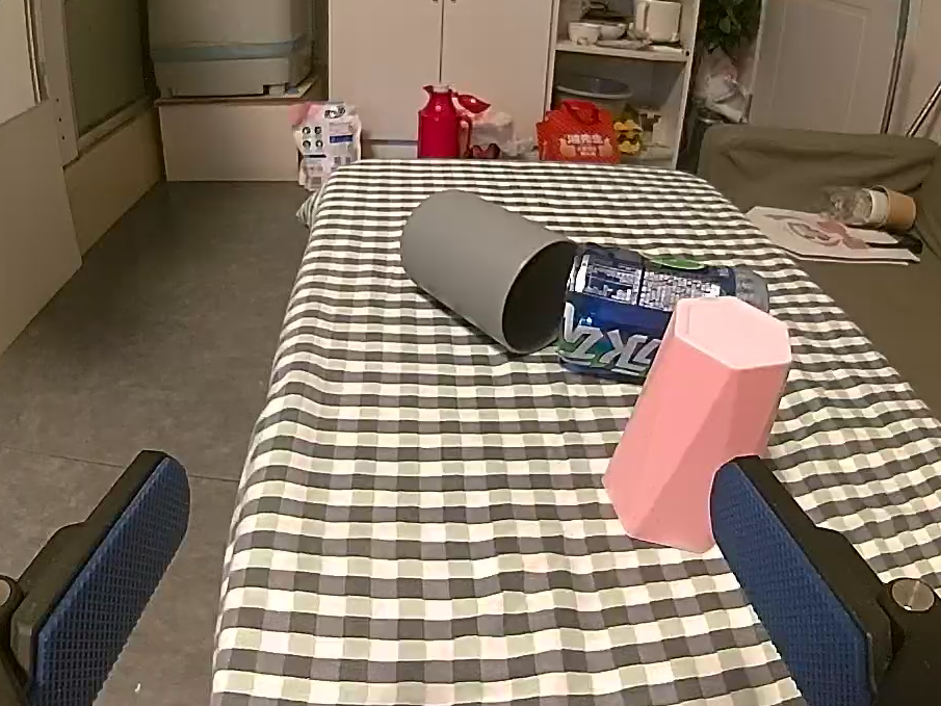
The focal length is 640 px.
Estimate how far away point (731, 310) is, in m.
0.237
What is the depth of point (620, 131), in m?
2.071
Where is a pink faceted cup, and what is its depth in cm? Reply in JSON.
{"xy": [696, 424], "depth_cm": 22.0}
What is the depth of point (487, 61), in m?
1.918
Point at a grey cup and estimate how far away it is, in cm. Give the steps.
Position in the image: (488, 271)
Edges: (462, 322), (513, 212)
Size in the image = sqrt((513 - 462)^2 + (322 - 212)^2) = 121 px
Physical size: about 6.9 cm
Distance = focal length * physical size / size in the image = 640 * 6.9 / 121 = 36.5 cm
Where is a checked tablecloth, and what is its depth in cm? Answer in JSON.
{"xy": [430, 565], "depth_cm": 23.7}
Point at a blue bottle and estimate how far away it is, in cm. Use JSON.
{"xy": [654, 305], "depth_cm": 31.6}
